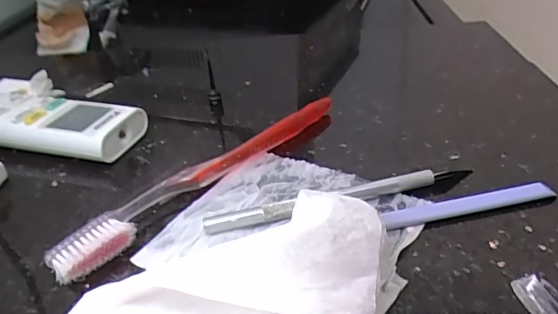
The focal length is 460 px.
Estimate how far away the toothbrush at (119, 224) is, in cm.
25.5
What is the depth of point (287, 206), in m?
0.224
